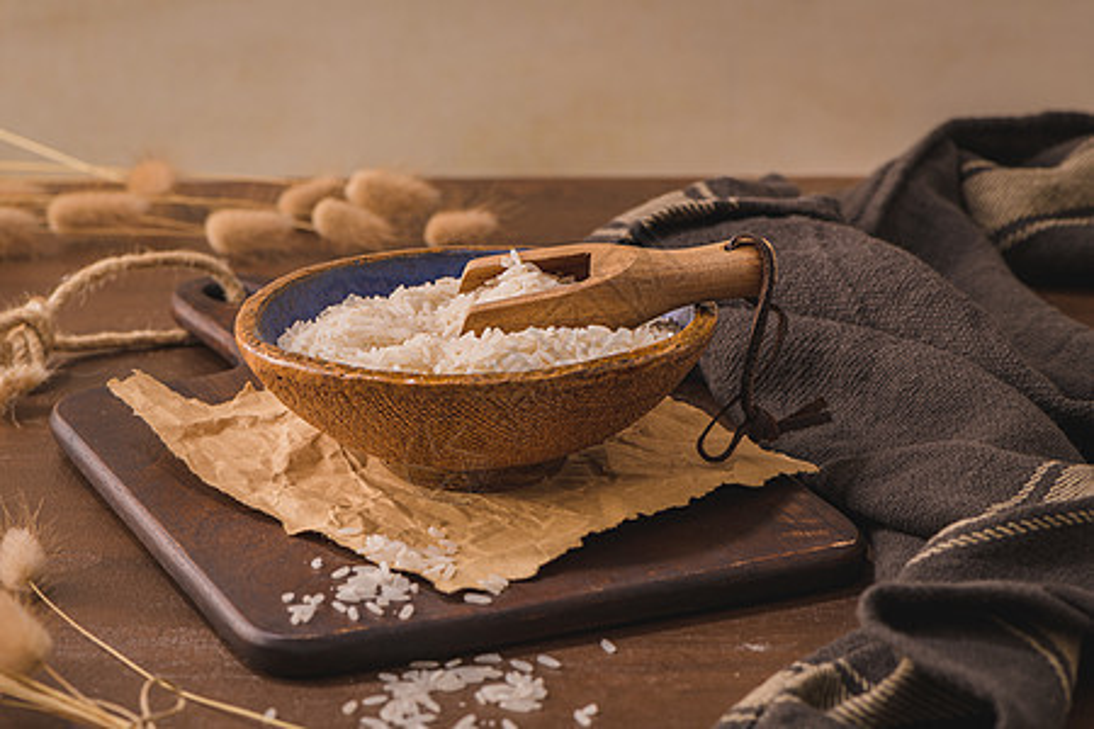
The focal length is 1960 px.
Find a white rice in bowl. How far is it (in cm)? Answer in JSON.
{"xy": [438, 329], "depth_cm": 63.4}
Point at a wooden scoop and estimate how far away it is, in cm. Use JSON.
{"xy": [613, 285], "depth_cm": 62.2}
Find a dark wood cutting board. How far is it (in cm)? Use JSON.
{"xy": [438, 625], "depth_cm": 56.2}
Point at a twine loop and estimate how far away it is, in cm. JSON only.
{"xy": [757, 368], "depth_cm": 69.6}
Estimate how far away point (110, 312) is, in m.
0.842
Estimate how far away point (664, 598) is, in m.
0.582
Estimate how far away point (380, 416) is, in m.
0.591
